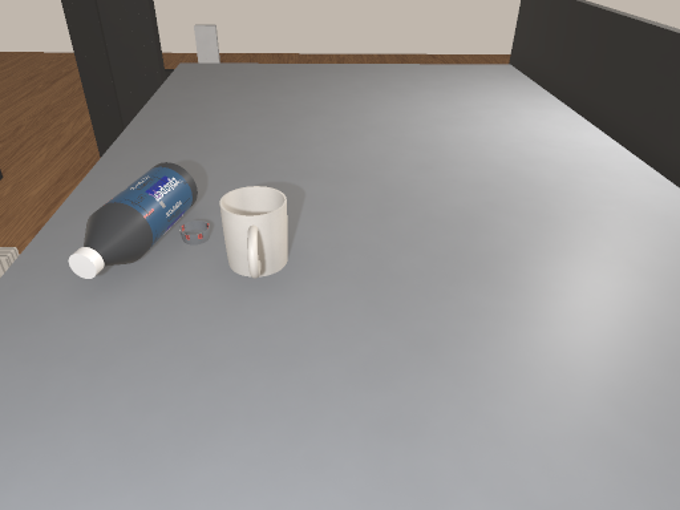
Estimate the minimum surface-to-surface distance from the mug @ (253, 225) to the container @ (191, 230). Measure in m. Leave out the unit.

0.042

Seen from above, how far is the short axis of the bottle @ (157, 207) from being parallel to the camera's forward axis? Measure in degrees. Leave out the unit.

77

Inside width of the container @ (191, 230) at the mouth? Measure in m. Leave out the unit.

0.033

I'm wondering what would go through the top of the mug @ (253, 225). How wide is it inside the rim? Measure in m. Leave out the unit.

0.066

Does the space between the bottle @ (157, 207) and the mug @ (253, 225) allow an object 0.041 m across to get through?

yes

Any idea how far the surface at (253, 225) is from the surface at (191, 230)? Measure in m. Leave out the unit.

0.145

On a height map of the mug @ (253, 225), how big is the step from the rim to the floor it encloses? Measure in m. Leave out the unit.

0.072

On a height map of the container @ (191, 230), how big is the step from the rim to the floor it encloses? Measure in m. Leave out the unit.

0.011

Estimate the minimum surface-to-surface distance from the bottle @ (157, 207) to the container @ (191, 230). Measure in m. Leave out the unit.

0.009

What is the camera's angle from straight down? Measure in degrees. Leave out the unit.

57

